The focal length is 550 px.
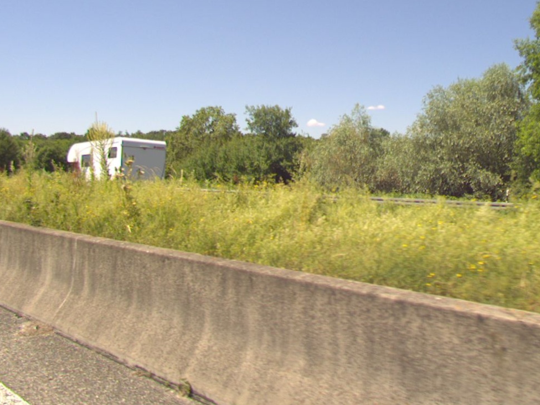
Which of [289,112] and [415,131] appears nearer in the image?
[415,131]

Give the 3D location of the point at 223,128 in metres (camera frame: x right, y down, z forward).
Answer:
(-6.50, -10.46, 81.05)

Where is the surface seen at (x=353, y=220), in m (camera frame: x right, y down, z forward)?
(0.78, 0.17, 5.12)

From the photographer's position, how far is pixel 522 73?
95.4ft

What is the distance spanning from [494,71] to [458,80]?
284 cm

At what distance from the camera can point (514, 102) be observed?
108 ft

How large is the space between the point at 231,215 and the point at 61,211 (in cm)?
255

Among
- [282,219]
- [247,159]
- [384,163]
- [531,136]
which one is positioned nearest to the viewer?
[282,219]

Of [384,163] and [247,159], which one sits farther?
[247,159]

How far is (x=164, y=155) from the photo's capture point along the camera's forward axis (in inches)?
990

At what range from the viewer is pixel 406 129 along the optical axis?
34221 millimetres

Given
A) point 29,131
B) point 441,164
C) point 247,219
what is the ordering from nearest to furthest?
point 247,219 < point 29,131 < point 441,164

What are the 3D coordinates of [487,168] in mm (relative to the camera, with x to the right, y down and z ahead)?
(14132, -2098, 34431)

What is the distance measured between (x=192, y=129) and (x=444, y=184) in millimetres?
53477

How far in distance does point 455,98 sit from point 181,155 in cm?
1912

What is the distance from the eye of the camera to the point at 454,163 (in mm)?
34400

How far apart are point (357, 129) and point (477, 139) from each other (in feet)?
28.1

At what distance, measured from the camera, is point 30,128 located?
31.3 ft

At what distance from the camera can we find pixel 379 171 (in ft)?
122

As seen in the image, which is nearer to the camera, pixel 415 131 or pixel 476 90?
pixel 415 131

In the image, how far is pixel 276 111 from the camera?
55.7m

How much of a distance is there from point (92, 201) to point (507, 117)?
101 ft

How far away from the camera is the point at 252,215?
248 inches
